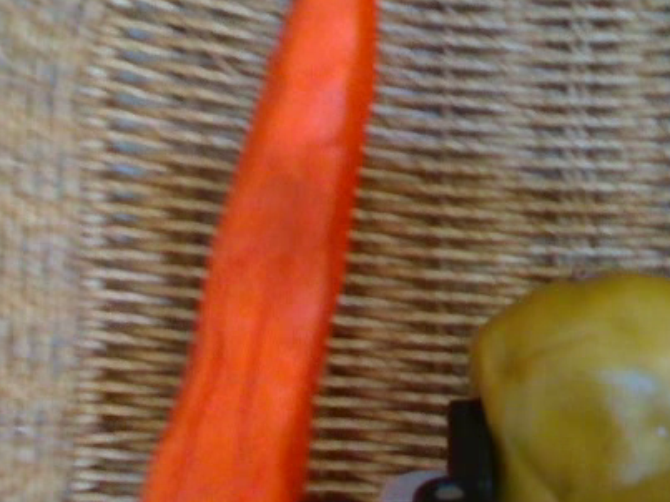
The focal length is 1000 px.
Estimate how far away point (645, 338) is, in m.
0.162
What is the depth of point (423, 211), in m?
0.240
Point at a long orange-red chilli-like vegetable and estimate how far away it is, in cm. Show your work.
Location: (268, 329)
Edge pixels: (203, 292), (328, 328)
Apparent size = √((328 - 203)² + (328 - 292)²) = 130 px
Actual size ≈ 2.8 cm
Depth = focal length · actual size / apparent size = 1000 · 2.8 / 130 = 21.5 cm
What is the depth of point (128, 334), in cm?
24.5
